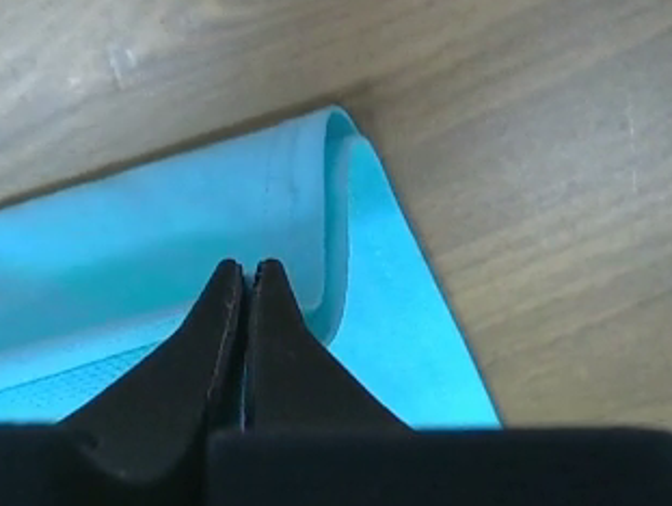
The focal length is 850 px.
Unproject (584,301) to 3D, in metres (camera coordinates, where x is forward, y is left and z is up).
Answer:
(0.240, -0.068, -0.013)

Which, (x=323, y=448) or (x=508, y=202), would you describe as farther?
(x=508, y=202)

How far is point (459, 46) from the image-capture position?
21.5cm

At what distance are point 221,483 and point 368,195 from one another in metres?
0.199

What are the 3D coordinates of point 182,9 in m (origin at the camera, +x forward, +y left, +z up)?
(0.216, 0.040, 0.064)

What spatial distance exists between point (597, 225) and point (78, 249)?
144 millimetres

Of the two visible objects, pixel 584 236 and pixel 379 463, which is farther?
pixel 584 236

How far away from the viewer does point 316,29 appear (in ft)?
0.708

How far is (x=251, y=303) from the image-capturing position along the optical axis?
0.409 feet

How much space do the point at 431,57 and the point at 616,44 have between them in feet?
0.151

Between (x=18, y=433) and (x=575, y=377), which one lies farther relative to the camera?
(x=575, y=377)

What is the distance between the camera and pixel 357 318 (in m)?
0.246

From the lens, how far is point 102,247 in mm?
239

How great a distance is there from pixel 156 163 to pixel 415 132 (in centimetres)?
7.1

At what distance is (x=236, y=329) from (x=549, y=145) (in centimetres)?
13.5

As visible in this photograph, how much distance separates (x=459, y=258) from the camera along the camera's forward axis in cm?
23.7

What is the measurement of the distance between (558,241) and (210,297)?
13.4cm

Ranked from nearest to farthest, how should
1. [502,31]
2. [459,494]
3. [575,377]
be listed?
[459,494] → [502,31] → [575,377]

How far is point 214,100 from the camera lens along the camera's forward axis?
225 mm

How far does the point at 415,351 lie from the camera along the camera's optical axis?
0.814 feet

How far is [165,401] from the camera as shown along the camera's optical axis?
0.087m

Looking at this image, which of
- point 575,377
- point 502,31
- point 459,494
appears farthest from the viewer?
point 575,377

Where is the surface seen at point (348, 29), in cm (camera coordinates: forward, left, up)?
(21.5, -0.3, 5.8)
